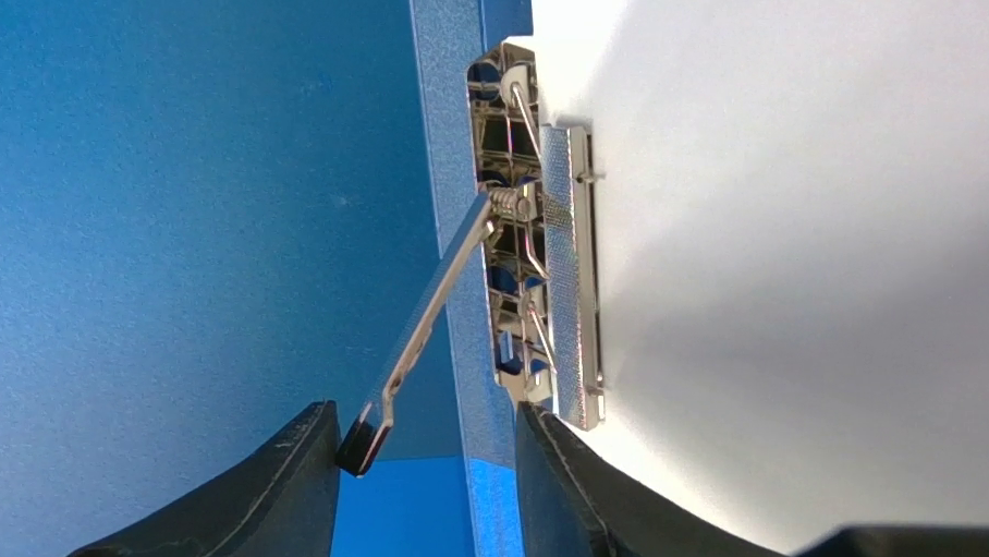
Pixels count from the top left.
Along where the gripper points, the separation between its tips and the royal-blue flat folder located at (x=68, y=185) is 0.073 m.
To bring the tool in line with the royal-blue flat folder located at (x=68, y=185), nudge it left.
